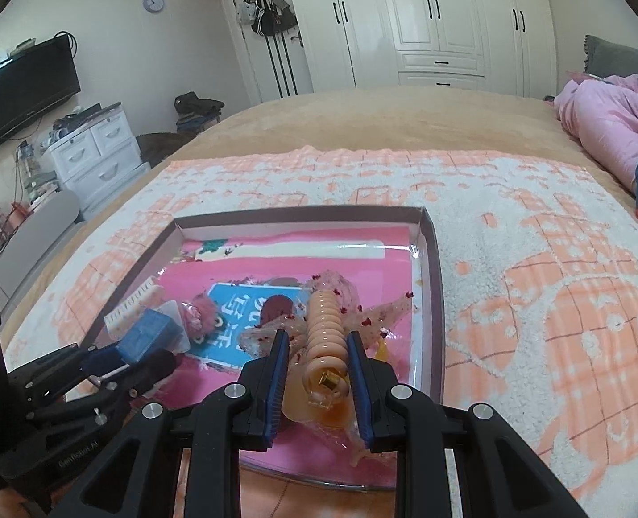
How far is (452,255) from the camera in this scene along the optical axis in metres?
0.233

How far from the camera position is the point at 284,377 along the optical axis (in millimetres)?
93

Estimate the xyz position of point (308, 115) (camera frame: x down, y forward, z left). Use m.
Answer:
(-0.489, 0.843, 0.033)

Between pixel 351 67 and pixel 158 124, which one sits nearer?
pixel 158 124

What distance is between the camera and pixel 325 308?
0.419ft

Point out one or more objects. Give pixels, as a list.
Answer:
- peach coiled hair tie (327, 331)
- wall TV (21, 95)

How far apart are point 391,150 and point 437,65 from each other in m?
2.196

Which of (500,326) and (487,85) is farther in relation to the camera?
(487,85)

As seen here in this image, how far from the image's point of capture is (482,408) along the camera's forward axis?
2.42 inches

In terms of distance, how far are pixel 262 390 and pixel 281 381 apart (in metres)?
0.011

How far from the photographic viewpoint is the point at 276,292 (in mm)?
240

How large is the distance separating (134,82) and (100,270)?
2.091m

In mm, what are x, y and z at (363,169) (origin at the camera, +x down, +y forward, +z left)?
(-134, 390, -67)

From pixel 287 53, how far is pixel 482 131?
2853 millimetres

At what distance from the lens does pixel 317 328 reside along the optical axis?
0.384ft

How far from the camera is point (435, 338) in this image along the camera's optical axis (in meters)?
0.155

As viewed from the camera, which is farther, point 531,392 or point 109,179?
point 109,179

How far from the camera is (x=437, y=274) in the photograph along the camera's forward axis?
180mm
